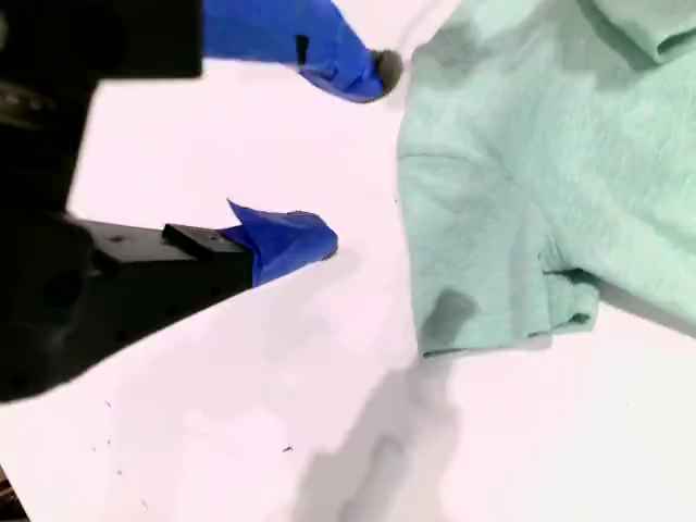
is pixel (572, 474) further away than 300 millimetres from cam No
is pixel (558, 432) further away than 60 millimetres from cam Yes
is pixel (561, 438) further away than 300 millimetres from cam No
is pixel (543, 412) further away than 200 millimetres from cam No
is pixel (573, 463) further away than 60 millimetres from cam Yes
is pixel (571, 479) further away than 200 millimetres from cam No
